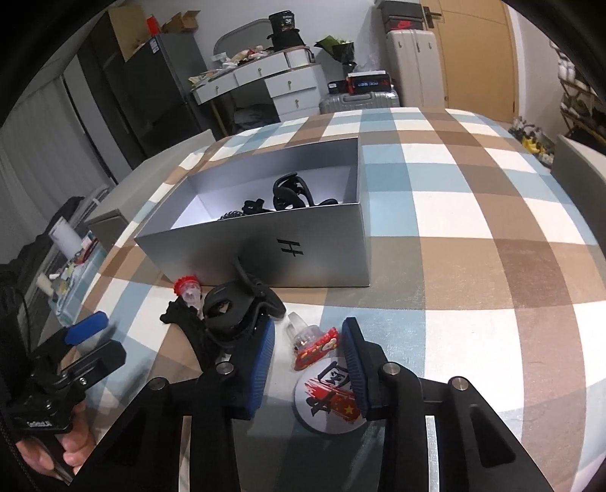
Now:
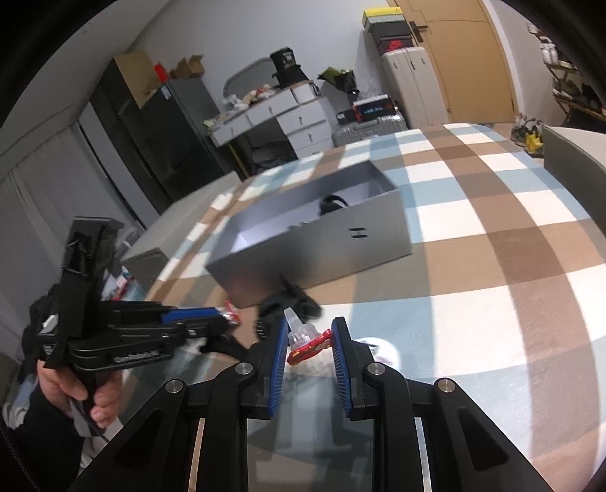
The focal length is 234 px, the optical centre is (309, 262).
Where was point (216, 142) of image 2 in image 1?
[199, 99]
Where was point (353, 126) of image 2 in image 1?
[344, 97]
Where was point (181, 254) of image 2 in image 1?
[140, 217]
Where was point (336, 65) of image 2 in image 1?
[336, 35]
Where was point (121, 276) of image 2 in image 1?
[87, 237]
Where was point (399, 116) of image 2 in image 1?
[393, 94]
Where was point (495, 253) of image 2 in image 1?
[503, 266]
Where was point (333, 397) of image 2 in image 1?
[292, 427]
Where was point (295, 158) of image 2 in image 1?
[278, 121]
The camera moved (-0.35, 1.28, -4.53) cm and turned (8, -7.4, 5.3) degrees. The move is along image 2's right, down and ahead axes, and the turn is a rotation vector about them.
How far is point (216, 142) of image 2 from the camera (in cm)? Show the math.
Same point in image 1: (199, 99)
Lens distortion: too large to triangulate
Depth: about 167.2 cm
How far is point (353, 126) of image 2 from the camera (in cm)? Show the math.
Same point in image 1: (344, 97)
Lens distortion: too large to triangulate
Depth: about 119.4 cm
